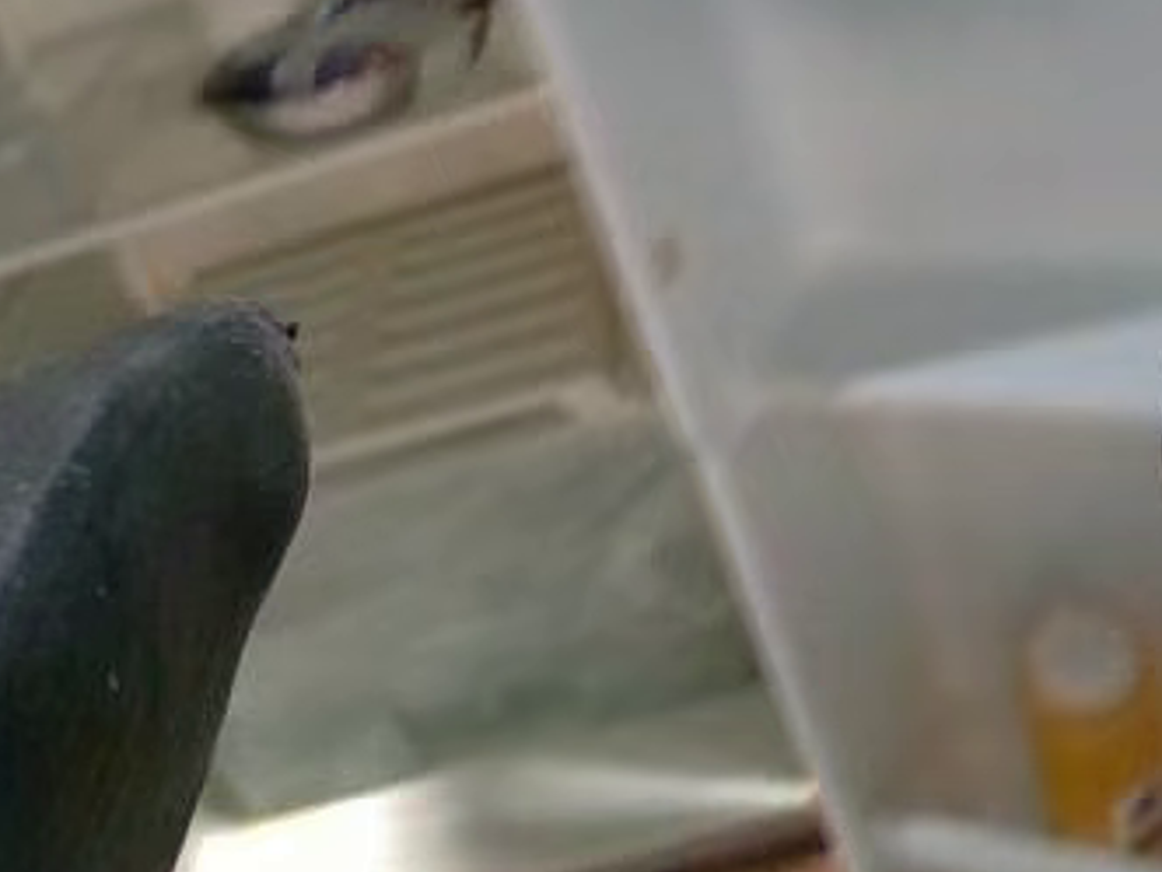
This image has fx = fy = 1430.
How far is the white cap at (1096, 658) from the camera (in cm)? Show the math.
True size ≈ 4.1 cm
Opposite edges: (1027, 658), (1139, 658)
Apparent size = 1139 − 1027 = 112 px
Depth = focal length × true size / apparent size = 1430 × 4.1 / 112 = 52.3 cm
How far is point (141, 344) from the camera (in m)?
0.083
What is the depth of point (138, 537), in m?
0.074
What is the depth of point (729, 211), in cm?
44.7
